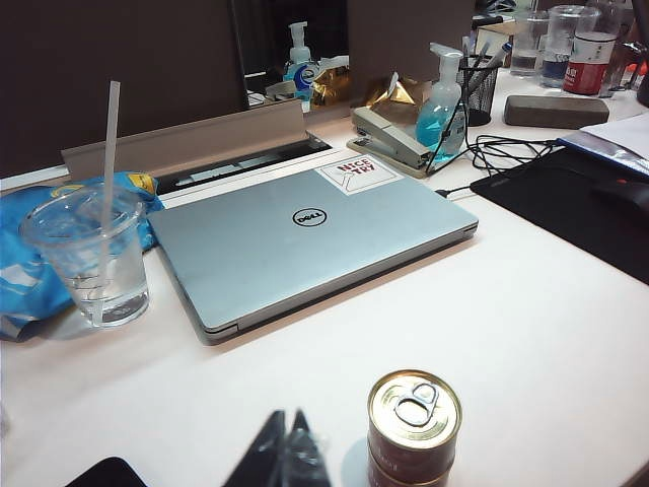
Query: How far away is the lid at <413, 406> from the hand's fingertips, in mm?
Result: 195 mm
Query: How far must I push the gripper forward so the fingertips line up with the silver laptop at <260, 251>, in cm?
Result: 35.4 cm
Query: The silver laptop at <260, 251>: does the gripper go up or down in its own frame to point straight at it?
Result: Down
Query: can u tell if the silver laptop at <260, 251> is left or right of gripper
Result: Left
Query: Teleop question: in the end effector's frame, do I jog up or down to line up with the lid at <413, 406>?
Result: Down
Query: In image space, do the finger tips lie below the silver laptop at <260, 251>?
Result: Yes
